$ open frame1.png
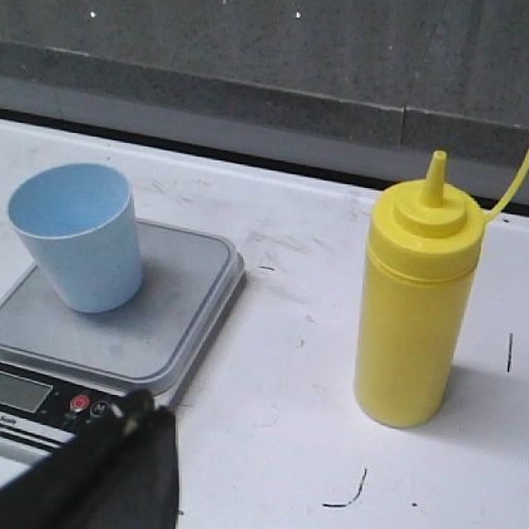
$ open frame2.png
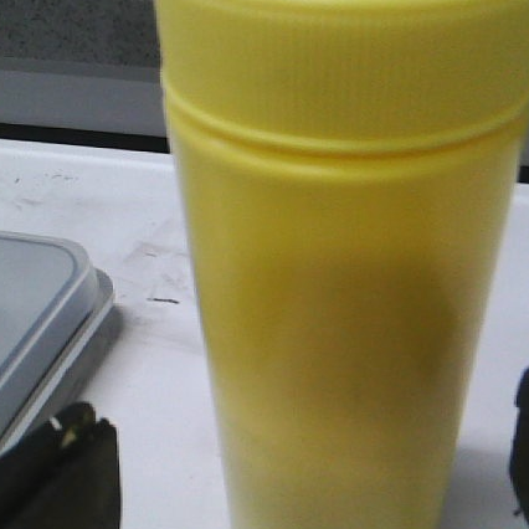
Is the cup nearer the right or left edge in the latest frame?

right

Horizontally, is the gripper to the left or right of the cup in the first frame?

right

